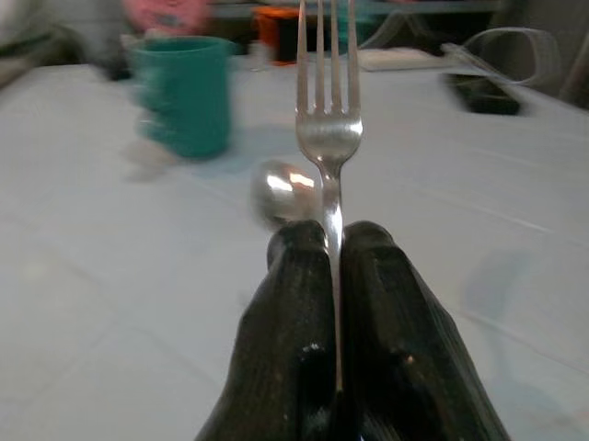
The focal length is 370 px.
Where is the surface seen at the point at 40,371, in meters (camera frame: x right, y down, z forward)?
(-0.116, 0.071, 0.169)

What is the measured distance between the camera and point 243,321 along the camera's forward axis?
66 mm

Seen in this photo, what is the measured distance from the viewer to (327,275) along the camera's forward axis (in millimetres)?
71

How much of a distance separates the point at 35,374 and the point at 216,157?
0.227m

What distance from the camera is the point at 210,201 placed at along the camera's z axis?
287mm

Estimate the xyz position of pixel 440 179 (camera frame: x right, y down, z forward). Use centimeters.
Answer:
(12.5, -3.1, 32.2)

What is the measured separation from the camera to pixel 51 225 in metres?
0.265

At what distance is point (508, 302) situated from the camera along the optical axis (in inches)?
8.06

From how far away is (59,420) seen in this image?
151 mm

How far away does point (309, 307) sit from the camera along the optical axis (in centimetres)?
6.2

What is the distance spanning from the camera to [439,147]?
1.259 ft

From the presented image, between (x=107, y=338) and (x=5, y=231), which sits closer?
(x=107, y=338)

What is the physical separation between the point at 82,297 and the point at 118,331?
0.122 feet

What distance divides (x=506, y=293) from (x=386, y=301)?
184 mm

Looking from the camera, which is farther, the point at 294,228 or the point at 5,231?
the point at 5,231

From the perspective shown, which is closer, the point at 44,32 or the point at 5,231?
the point at 5,231

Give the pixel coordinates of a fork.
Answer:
(326, 114)

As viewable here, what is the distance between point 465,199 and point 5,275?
319 mm
